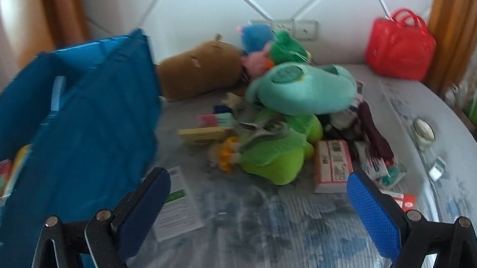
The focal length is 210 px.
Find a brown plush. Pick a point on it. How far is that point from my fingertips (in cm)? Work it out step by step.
Where the fingertips would meet: at (255, 164), depth ≈ 13.1 cm
Brown plush: at (202, 75), depth ≈ 60.2 cm
Forward = object depth - fingertip depth = 60.2 - 13.1 = 47.1 cm
Right of the fingertips ≈ -15.7 cm
Down from the fingertips ≈ -13.0 cm
Straight-line distance = sqrt(forward^2 + right^2 + down^2) = sqrt(47.1^2 + (-15.7)^2 + (-13.0)^2) = 51.3 cm
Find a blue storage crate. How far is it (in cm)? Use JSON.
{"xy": [84, 117], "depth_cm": 20.7}
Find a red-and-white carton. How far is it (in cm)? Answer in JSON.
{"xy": [332, 165], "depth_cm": 41.6}
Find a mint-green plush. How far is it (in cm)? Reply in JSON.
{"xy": [302, 89], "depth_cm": 37.7}
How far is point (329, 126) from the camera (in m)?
0.52
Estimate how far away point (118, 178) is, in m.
0.27
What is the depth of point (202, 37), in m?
0.73
